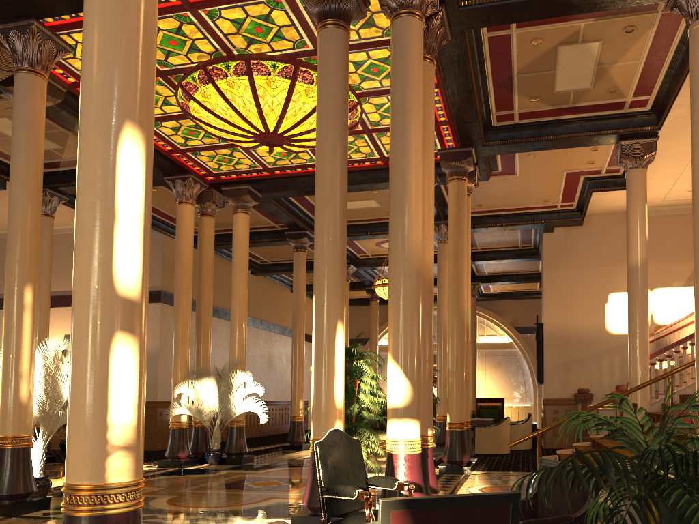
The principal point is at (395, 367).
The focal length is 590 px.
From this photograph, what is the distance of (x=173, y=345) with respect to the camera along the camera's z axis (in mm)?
11951

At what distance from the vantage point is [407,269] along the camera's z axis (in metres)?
6.06

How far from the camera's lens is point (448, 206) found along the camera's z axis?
10962 mm

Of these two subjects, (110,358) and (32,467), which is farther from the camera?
(32,467)

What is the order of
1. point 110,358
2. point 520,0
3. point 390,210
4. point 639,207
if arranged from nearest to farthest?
1. point 110,358
2. point 390,210
3. point 520,0
4. point 639,207

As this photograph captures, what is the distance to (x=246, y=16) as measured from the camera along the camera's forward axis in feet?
24.6

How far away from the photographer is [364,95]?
9399mm

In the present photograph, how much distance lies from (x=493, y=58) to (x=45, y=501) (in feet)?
27.4

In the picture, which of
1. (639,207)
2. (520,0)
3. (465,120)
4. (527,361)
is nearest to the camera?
(520,0)

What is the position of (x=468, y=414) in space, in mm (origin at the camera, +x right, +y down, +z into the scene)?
(1415, 907, 11495)

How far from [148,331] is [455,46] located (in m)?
11.7

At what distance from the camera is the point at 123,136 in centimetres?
293

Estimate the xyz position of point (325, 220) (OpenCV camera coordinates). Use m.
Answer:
(-0.76, -1.55, 6.27)

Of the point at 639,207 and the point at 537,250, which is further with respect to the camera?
the point at 537,250

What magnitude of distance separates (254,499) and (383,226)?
404 inches

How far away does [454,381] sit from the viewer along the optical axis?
10679 millimetres

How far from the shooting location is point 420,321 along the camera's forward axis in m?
6.14

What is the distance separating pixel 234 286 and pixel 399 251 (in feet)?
24.4

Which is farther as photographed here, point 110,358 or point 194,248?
point 194,248

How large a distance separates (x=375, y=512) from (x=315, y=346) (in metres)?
2.35

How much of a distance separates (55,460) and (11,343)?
6.89m

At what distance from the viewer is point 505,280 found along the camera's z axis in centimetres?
2314

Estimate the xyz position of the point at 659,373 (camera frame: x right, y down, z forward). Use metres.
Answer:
(4.62, 0.10, 10.40)
